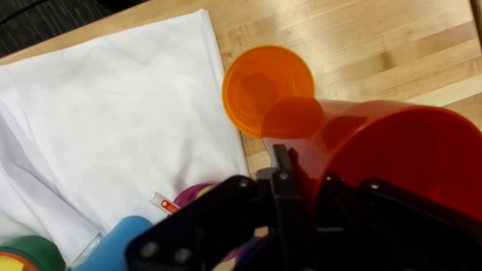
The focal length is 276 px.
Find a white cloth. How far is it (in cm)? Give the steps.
Position in the image: (113, 113)
Opposite edges: (81, 43), (128, 216)
Size in pixels = √((128 − 81)² + (216 − 43)²) = 179 px
Actual size ≈ 26.2 cm
Distance from the camera = focal length × actual size ÷ size in pixels = 276 × 26.2 ÷ 179 = 40.4 cm
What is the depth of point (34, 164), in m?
0.41
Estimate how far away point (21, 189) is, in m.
0.41
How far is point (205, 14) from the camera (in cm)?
38.6
